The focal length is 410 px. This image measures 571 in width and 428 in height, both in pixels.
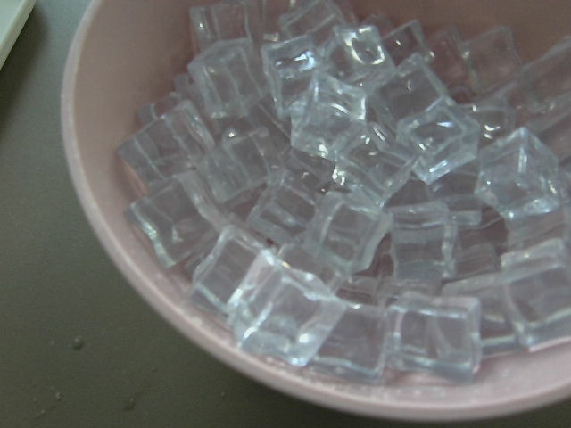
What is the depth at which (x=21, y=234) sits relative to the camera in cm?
22.6

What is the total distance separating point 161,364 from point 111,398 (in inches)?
1.09

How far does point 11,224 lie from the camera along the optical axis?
228 mm

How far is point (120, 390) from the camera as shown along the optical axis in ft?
0.654

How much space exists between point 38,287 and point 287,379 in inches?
6.11

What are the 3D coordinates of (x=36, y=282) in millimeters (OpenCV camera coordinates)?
(-131, 35, 218)

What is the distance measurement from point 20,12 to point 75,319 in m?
0.206

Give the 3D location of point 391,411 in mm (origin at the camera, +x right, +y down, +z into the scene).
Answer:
(34, 63, 133)

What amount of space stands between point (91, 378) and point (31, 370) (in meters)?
0.030

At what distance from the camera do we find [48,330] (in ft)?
0.687

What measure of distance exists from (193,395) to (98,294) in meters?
0.071

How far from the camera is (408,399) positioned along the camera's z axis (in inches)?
5.88

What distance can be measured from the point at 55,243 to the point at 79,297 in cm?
3.3

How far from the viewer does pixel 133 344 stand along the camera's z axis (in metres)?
0.205

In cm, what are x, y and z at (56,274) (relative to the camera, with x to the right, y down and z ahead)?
(-12.1, 3.1, 21.9)

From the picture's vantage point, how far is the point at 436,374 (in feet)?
0.527

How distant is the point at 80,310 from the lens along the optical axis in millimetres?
212

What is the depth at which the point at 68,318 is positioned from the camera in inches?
8.33
